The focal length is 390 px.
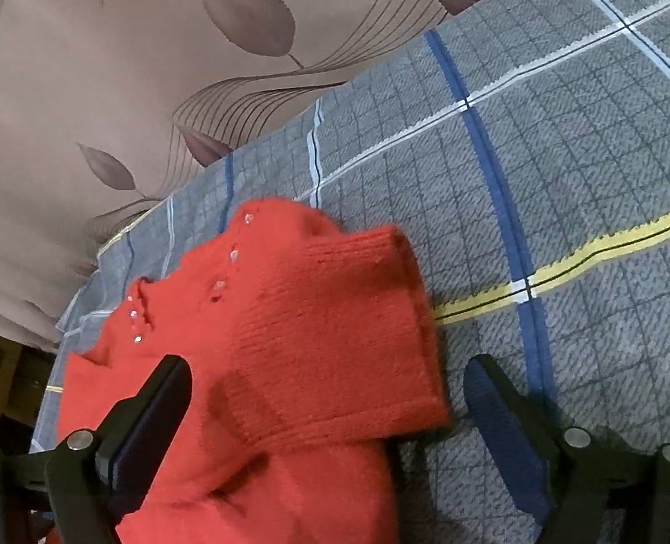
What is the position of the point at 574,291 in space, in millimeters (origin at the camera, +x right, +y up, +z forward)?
(76, -7, 105)

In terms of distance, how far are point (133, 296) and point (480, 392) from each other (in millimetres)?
344

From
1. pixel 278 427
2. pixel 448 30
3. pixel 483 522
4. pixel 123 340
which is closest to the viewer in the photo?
pixel 483 522

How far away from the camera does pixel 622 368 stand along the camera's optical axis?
84 millimetres

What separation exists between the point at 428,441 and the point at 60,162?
0.483 meters

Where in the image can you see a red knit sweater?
[280,392]

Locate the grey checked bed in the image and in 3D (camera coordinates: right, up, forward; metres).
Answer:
(641, 204), at (0.103, 0.021, 0.098)

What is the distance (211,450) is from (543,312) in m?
0.122

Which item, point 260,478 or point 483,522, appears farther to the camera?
point 260,478

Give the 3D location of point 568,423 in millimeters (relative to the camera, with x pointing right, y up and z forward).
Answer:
(66, -44, 89)

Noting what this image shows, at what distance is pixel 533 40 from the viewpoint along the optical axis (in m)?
0.156

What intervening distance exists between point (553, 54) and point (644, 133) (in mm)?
71

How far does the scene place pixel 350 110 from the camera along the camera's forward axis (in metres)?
0.238

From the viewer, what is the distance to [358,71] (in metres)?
0.261

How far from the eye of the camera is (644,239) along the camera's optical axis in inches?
3.67

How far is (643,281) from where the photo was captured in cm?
8.9

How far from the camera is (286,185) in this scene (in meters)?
0.255

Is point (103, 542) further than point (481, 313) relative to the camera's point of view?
No

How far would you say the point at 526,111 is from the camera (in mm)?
148
